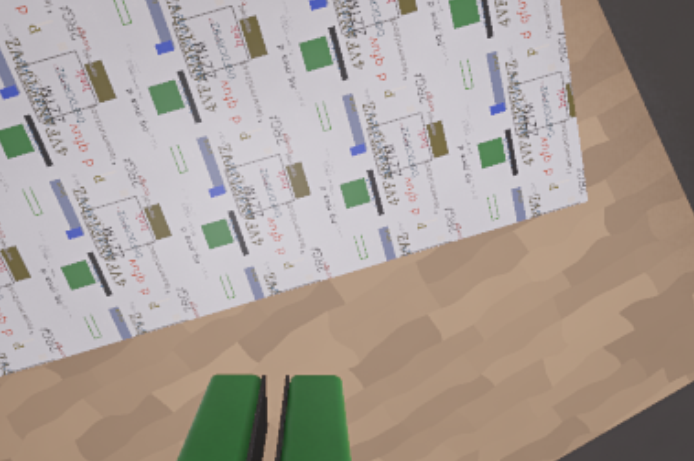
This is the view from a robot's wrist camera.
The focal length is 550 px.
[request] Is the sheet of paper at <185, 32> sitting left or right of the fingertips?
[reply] left
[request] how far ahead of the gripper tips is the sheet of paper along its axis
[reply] 141 millimetres
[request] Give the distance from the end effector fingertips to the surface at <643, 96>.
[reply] 222 millimetres
